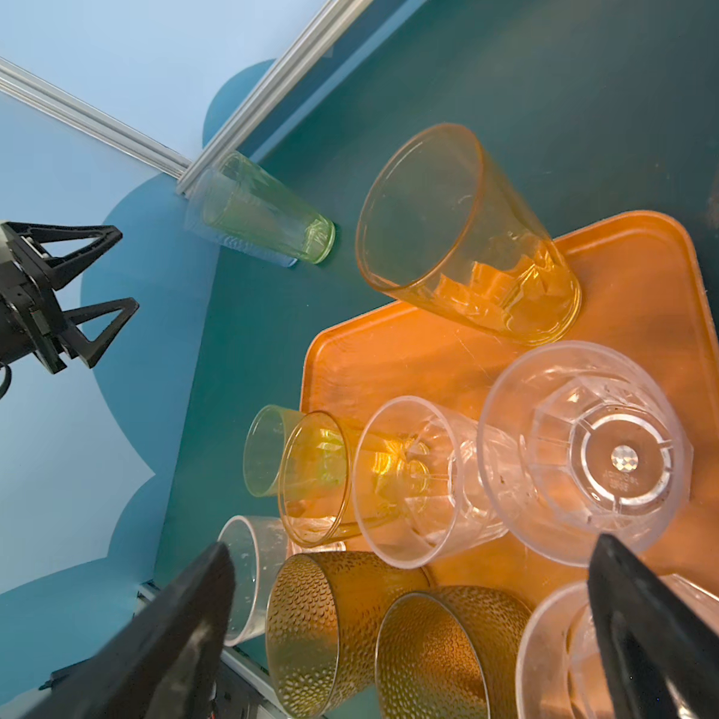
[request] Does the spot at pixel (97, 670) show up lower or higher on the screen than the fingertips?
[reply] Lower
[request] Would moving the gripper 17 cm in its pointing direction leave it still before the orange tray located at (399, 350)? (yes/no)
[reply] Yes
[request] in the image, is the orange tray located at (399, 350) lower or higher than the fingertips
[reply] Higher
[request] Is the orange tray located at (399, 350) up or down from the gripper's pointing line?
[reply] Down
